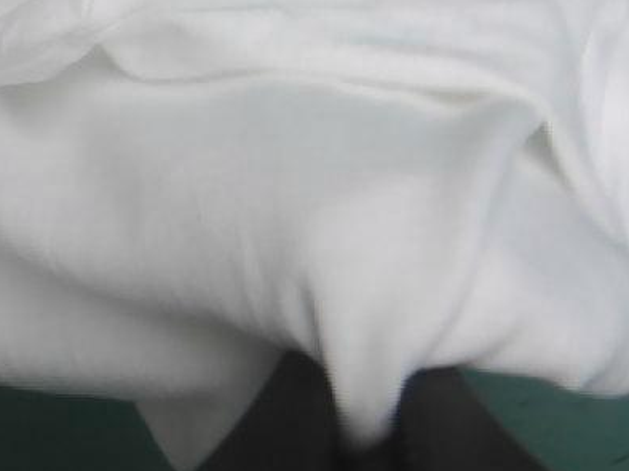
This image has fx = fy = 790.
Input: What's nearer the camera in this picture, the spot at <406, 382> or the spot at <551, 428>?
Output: spot at <406, 382>
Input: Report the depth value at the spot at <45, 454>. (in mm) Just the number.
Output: 302
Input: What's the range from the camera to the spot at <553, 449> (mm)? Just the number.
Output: 292
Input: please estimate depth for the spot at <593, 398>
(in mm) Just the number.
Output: 290
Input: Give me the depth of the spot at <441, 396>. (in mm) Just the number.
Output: 93
